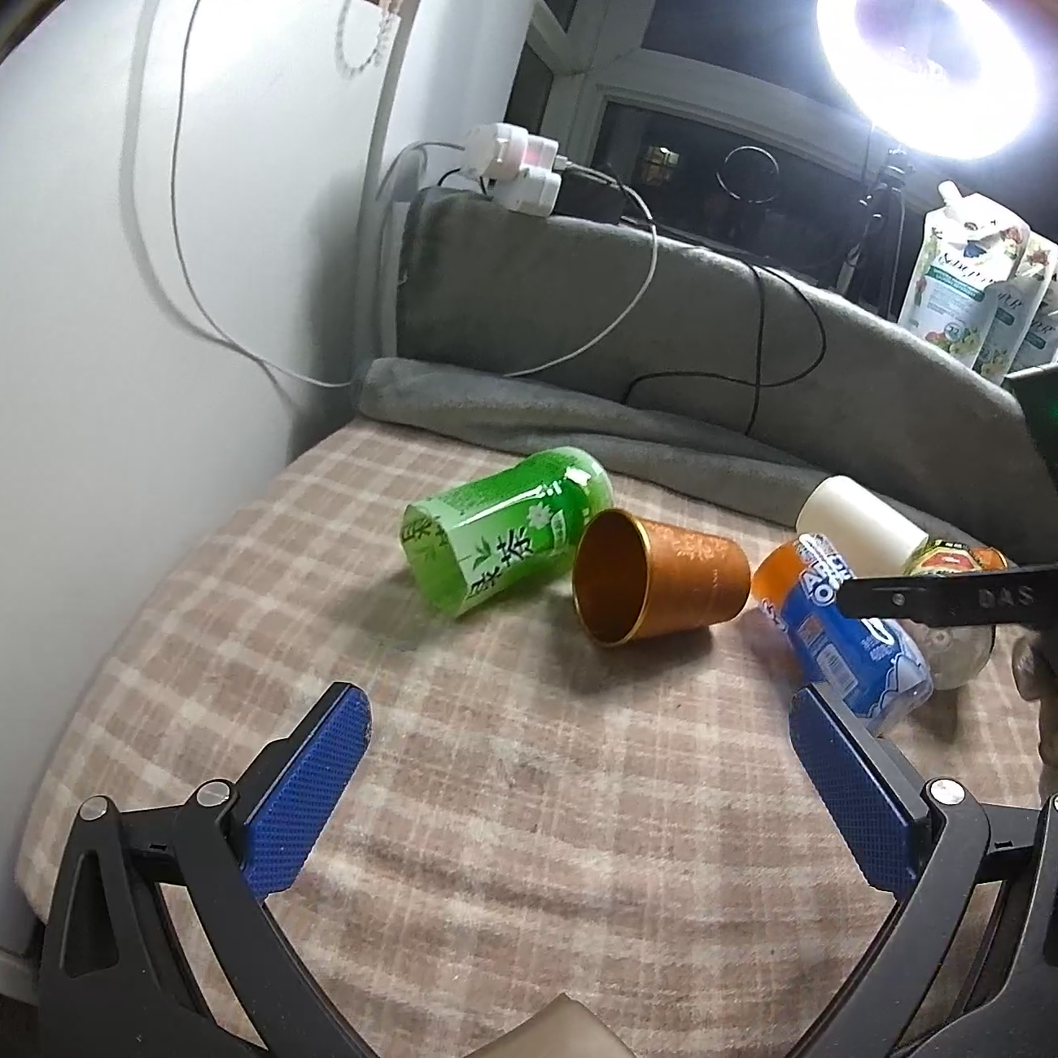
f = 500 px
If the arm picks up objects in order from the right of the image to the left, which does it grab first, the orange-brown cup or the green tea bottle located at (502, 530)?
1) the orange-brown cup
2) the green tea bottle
1)

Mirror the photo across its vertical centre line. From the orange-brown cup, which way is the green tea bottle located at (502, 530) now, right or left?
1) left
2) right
2)

